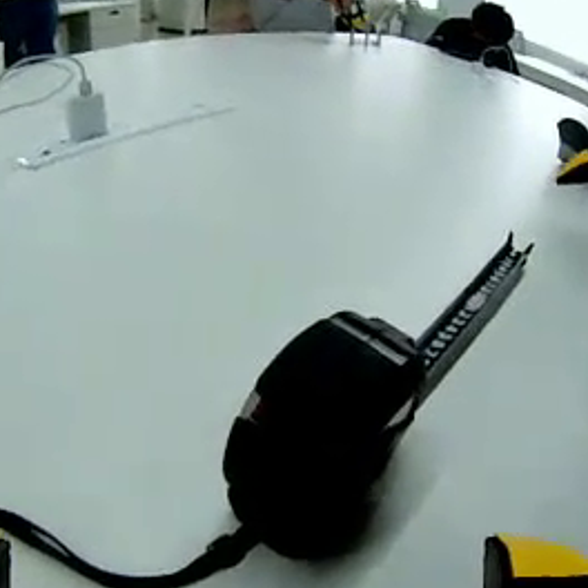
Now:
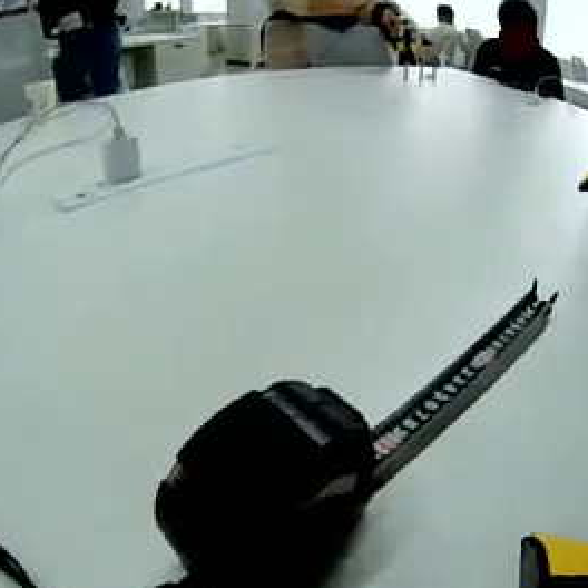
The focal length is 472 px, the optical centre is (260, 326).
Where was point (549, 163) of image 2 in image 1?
[503, 128]
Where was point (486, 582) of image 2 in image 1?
[510, 505]
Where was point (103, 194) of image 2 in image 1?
[69, 152]
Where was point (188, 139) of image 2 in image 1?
[146, 99]
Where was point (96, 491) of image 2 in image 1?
[119, 449]
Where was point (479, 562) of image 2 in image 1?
[500, 487]
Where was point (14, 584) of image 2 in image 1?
[51, 559]
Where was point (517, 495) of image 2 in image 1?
[521, 426]
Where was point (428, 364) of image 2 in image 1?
[422, 309]
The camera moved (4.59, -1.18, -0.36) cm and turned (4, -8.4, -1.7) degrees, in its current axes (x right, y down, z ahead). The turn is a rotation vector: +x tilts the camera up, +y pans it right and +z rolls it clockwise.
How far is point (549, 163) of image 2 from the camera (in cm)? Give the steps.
In image 1: (503, 128)
Lens distortion: too large to triangulate
Depth ≈ 68.5 cm
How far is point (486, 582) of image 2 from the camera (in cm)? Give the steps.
In image 1: (510, 505)
Lens distortion: too large to triangulate
Depth ≈ 18.1 cm
